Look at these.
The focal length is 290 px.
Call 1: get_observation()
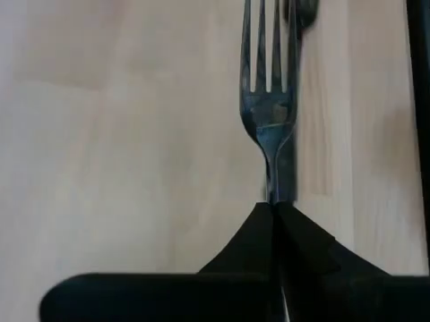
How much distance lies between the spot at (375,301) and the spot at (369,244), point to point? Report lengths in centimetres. approximately 13.2 centimeters
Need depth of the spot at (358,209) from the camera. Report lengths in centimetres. approximately 15.4 centimeters
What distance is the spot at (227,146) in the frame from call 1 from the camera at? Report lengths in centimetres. approximately 15.6 centimeters
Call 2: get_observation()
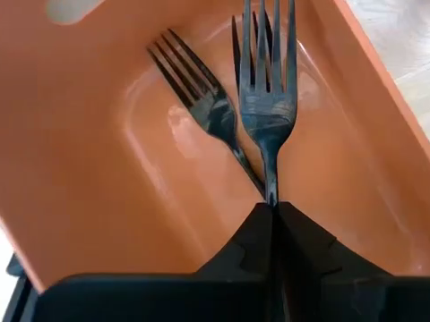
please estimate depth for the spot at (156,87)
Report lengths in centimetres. approximately 17.7 centimeters
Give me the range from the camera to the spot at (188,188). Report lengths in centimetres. approximately 17.9 centimeters
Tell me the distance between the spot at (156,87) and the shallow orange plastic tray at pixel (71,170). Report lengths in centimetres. approximately 6.7 centimeters
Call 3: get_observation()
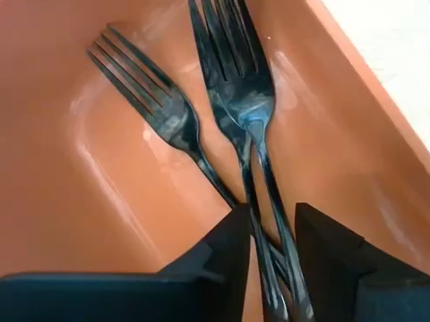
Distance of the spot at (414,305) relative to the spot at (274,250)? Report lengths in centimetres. approximately 9.5 centimeters
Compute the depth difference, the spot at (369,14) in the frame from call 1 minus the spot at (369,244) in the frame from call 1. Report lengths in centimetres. approximately 4.2 centimeters
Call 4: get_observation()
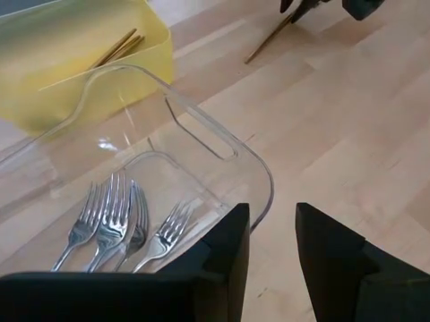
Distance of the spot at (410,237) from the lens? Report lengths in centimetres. approximately 25.6 centimeters
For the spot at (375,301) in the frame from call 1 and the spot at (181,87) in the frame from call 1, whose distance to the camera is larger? the spot at (181,87) in the frame from call 1
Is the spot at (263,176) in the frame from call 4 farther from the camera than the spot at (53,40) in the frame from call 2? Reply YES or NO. YES
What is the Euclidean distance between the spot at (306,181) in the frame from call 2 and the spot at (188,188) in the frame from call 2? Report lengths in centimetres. approximately 7.0 centimeters
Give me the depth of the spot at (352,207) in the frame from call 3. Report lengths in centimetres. approximately 11.9 centimeters
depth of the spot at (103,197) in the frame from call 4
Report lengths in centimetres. approximately 29.4 centimeters
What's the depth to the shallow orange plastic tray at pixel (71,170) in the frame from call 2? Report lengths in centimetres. approximately 14.4 centimeters
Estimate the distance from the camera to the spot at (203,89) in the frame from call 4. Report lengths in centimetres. approximately 35.8 centimeters
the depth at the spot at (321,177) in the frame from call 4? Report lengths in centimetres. approximately 29.2 centimeters
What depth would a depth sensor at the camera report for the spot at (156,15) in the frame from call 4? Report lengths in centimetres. approximately 32.4 centimeters
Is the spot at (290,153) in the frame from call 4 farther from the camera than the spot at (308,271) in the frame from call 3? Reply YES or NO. YES
